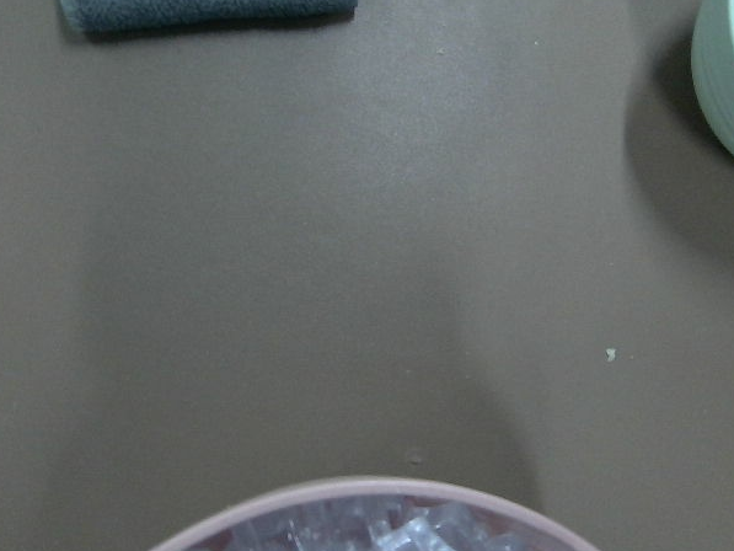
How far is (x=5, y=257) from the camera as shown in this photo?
23.1 centimetres

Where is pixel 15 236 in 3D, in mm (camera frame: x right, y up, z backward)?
(-142, 16, -232)

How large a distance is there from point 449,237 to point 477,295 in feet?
0.09

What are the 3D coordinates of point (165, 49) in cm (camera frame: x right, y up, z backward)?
(-8.7, 9.7, -24.7)

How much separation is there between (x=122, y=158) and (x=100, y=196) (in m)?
0.02

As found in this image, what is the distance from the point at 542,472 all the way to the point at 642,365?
0.222 ft

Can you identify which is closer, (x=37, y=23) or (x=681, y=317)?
(x=37, y=23)

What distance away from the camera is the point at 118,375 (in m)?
0.23

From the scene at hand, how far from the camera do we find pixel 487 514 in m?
0.16

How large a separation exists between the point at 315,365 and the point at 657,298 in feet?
0.53

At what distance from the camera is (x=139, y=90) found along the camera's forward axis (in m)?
0.24

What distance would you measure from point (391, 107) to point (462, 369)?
0.12 metres

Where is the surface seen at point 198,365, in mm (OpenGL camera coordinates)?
(-69, -37, -236)

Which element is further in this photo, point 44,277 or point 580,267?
point 580,267

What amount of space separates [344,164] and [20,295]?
0.469ft

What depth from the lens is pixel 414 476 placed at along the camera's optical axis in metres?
0.24

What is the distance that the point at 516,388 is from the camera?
250 mm

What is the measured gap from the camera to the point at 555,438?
9.84 inches

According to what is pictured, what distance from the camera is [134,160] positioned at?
0.24 meters

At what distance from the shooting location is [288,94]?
0.824ft
